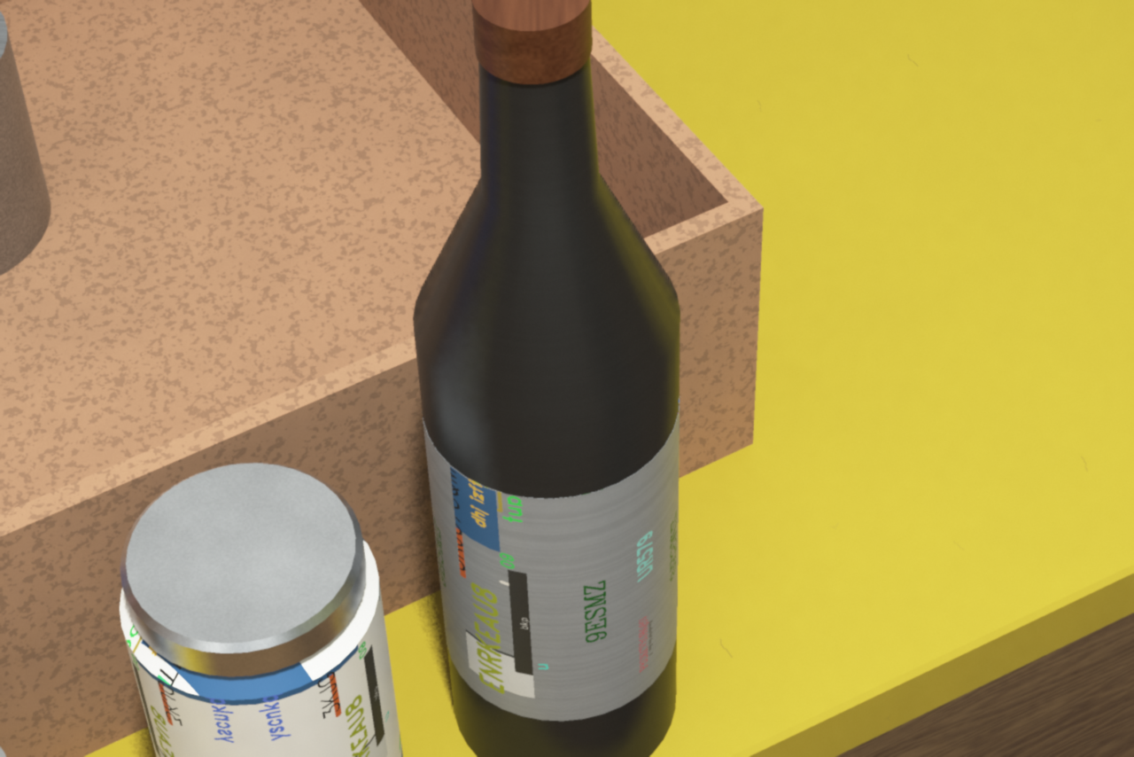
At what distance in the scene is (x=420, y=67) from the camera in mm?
1041

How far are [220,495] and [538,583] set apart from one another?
9.7cm

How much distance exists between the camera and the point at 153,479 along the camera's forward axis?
0.74 meters

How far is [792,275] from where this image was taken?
37.77 inches

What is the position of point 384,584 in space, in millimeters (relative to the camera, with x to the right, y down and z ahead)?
(-63, 71, 839)

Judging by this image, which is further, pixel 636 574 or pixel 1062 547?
pixel 1062 547

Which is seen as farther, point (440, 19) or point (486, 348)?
point (440, 19)

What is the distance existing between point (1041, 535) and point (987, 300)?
118mm

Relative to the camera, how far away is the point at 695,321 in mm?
833

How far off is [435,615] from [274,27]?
13.12 inches

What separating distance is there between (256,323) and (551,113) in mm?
353

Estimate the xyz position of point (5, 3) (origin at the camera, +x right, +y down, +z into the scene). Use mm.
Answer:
(-251, -167, 1084)

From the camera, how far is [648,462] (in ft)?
2.29

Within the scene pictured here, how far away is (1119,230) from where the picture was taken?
0.97m

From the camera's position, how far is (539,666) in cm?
74.9

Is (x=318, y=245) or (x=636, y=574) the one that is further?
(x=318, y=245)

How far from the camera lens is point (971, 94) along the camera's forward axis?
3.379 ft
